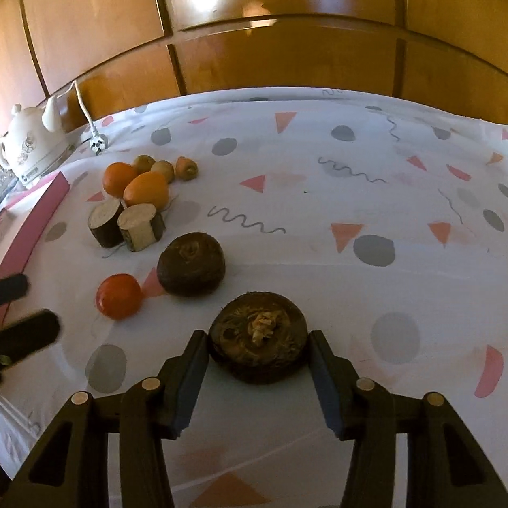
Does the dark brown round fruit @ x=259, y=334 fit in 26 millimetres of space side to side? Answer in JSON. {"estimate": false}
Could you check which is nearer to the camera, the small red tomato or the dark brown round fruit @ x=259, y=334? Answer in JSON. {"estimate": "dark brown round fruit"}
